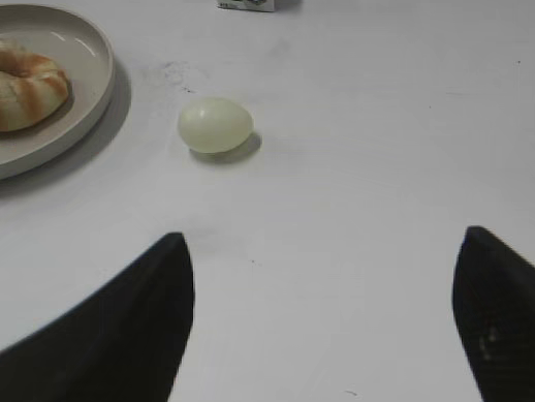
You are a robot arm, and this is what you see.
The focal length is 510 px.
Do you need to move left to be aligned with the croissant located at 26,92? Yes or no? Yes.
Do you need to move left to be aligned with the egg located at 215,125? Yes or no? Yes.
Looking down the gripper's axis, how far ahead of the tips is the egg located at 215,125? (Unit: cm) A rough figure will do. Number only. 25
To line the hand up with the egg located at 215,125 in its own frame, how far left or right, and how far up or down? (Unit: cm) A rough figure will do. 8 left and 5 down
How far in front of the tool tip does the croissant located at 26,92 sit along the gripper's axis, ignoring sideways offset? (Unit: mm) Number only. 293
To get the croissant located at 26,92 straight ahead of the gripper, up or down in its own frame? down
